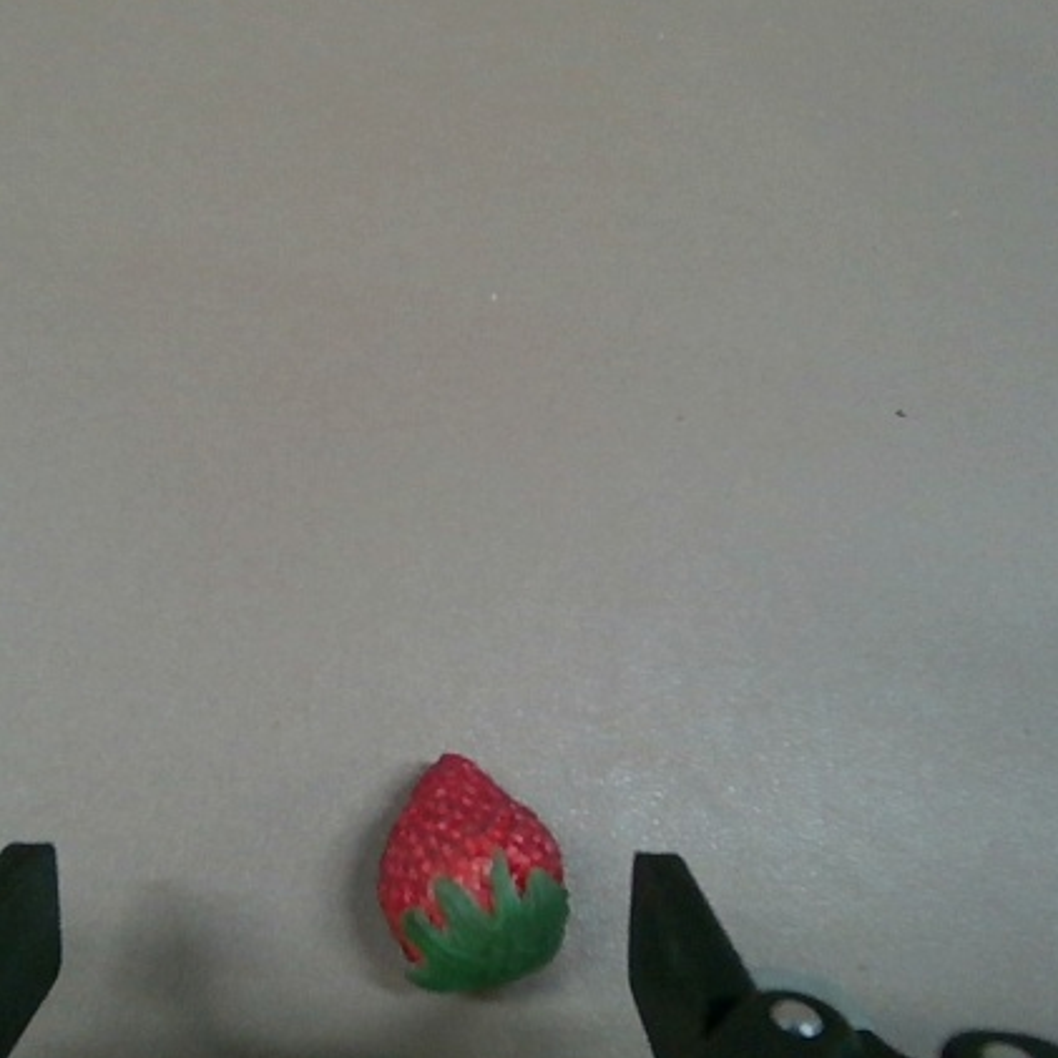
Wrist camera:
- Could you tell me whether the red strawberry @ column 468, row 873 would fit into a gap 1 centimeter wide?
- no
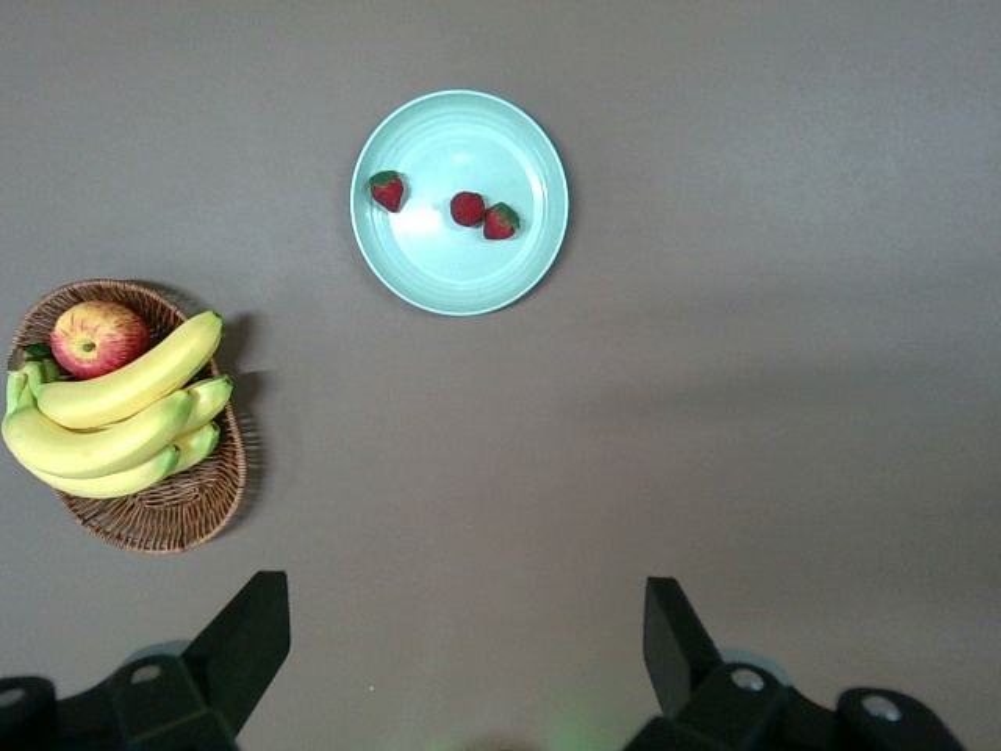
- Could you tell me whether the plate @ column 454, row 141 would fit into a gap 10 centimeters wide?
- no
